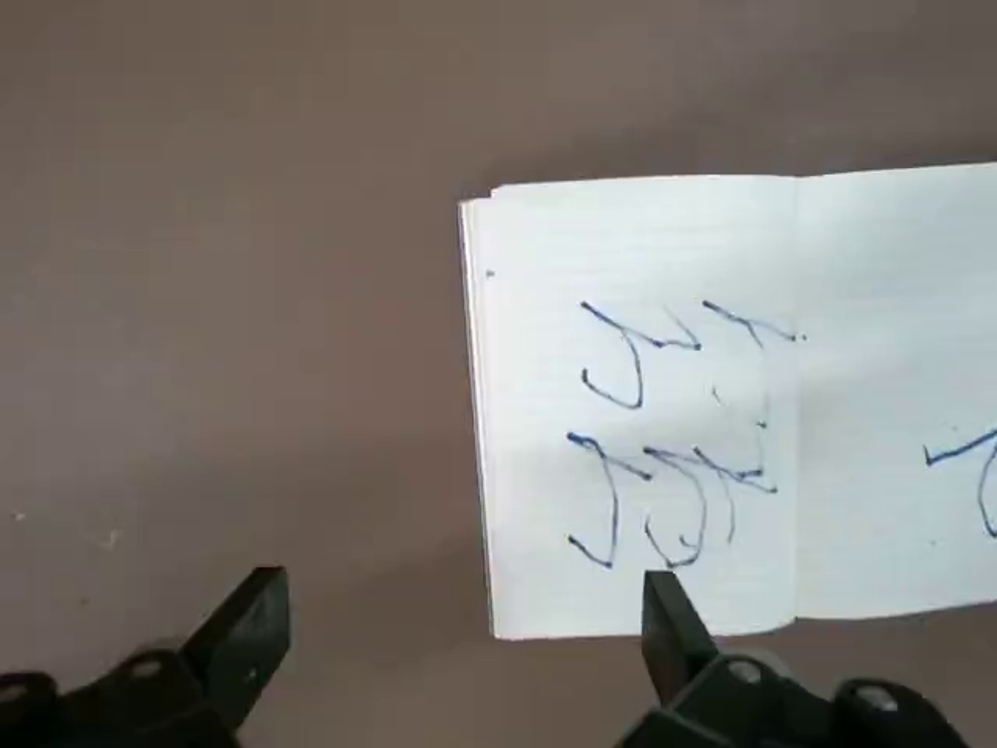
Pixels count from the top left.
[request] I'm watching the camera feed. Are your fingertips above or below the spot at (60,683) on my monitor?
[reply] above
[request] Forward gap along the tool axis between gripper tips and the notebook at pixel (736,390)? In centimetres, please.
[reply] 12.6
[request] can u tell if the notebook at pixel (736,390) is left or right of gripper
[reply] right
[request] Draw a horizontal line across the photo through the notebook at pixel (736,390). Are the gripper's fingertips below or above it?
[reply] below
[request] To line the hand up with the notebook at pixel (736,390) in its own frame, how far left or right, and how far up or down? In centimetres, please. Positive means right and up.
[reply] 11.3, 3.2
